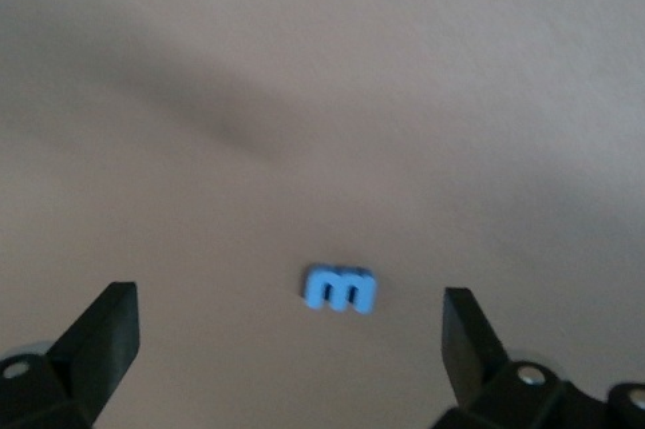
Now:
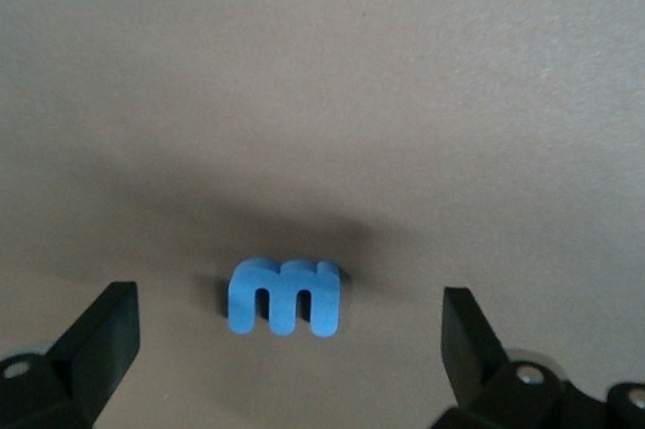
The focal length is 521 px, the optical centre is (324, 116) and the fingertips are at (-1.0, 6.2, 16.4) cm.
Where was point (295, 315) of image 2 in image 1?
[346, 300]
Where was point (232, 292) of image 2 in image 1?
[309, 284]
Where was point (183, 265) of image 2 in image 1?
[281, 265]
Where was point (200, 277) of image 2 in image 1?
[290, 273]
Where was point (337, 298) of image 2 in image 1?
[373, 292]
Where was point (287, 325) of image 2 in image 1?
[341, 306]
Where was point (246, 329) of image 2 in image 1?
[317, 306]
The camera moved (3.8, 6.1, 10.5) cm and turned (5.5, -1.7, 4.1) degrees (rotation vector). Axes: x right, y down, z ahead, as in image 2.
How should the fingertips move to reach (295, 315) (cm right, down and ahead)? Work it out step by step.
Same point in image 1: (346, 300)
Lens distortion: small
Without the rotation = (346, 300) rotated by (-5.5, 1.7, -4.1) degrees = (378, 356)
Parallax in x = 378 - 295 = 83 px
Pixels from centre = 378 - 324 = 54 px
Depth = (focal length * move right - pixels from centre * move ahead) / parallax = (521 * 3.8 - 54 * 10.5) / 83 = (1979.8 - 567) / 83 = 1412.8 / 83 = 17.0 cm
Right of the camera = (x - centre x) * depth / focal length = (295 - 324) * 17.0 / 521 = -0.9 cm
Down from the camera = (y - centre y) * depth / focal length = (315 - 116) * 17.0 / 521 = 6.5 cm
From the fingertips = (right, down, depth) - fingertips = (-0.9, 6.5, 17.0) - (-1.0, 6.2, 16.4) = (0.1, 0.3, 0.6) cm
Is that point where the fingertips would close? maybe
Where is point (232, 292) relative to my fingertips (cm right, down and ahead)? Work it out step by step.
Same point in image 1: (309, 284)
Lens distortion: small
Without the rotation = (309, 284) rotated by (-5.5, 1.7, -4.1) degrees = (339, 341)
Parallax in x = 339 - 232 = 107 px
Pixels from centre = 339 - 324 = 15 px
Depth = (focal length * move right - pixels from centre * move ahead) / parallax = (521 * 3.8 - 15 * 10.5) / 107 = (1979.8 - 157.5) / 107 = 1822.3 / 107 = 17.0 cm
Right of the camera = (x - centre x) * depth / focal length = (232 - 324) * 17.0 / 521 = -3.0 cm
Down from the camera = (y - centre y) * depth / focal length = (292 - 116) * 17.0 / 521 = 5.7 cm
From the fingertips = (right, down, depth) - fingertips = (-3.0, 5.7, 17.0) - (-1.0, 6.2, 16.4) = (-2.0, -0.5, 0.6) cm
Is that point where the fingertips would close? maybe
